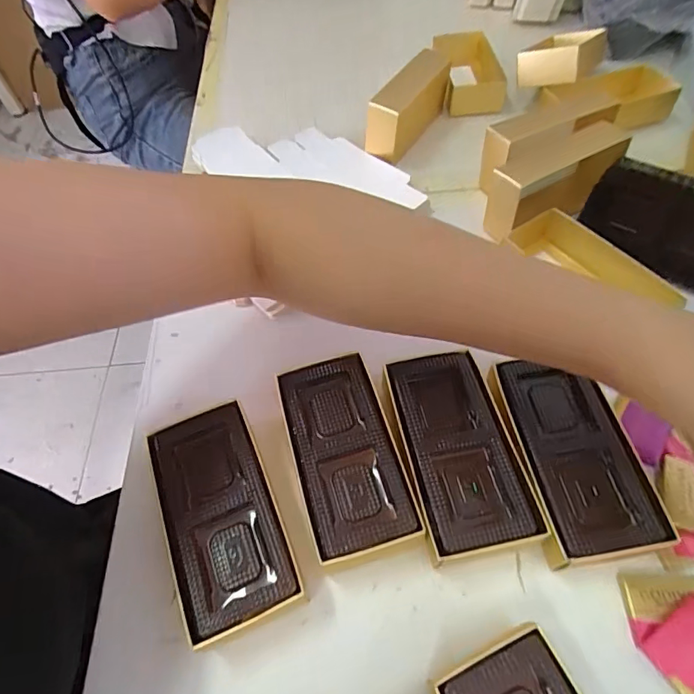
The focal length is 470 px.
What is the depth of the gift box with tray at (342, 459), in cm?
27.1
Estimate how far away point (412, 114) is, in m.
0.428
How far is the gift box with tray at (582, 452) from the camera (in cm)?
26.2
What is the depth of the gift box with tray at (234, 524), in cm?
25.6
